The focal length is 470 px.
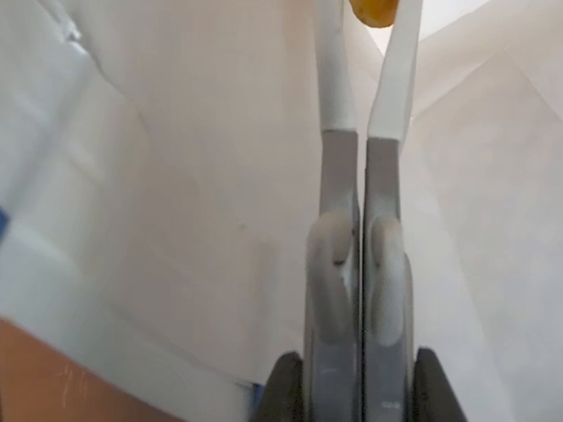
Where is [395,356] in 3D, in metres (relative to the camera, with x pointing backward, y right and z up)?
(-0.077, 0.019, -0.021)

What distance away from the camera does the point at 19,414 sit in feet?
0.940

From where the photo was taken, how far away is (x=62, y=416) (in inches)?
11.88

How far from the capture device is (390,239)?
0.079 m

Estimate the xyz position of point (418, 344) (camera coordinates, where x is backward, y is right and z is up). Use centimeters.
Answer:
(-18.5, 5.4, -4.7)

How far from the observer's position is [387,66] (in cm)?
9.1

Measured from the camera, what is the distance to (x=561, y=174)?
8.11 inches

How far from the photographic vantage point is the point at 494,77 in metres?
0.256

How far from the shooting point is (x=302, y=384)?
0.303 ft

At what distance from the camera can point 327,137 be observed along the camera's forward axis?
0.086m

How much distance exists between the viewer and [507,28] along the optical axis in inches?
10.07
